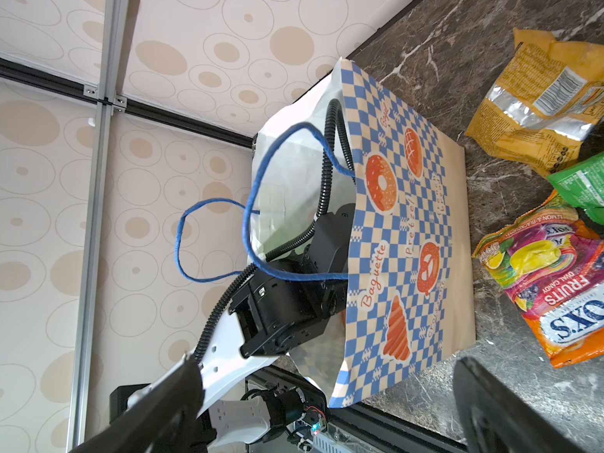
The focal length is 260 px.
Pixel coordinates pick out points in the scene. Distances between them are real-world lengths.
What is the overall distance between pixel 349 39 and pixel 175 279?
0.780 meters

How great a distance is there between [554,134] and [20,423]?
1055 millimetres

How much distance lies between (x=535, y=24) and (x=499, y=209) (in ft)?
0.789

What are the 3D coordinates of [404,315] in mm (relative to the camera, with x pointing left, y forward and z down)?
(-93, 227, 75)

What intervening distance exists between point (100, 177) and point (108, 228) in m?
0.126

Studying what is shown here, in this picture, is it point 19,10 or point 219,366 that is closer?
point 219,366

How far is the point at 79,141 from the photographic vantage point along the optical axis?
750 millimetres

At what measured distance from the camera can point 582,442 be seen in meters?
0.264

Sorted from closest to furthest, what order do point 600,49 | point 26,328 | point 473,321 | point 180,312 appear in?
point 600,49
point 473,321
point 26,328
point 180,312

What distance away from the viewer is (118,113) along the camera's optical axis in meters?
0.806

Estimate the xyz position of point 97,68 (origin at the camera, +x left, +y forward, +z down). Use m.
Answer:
(0.498, 0.698, -0.365)

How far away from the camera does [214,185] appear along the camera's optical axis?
0.948 m

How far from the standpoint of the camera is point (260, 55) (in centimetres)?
65.2

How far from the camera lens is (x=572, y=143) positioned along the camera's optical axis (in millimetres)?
242

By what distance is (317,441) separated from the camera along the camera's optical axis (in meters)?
0.599

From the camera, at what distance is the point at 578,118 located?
0.767 feet

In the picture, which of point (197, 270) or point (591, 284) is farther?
point (197, 270)

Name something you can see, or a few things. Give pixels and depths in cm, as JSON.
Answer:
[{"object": "yellow packet", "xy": [560, 87], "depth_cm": 26.0}]
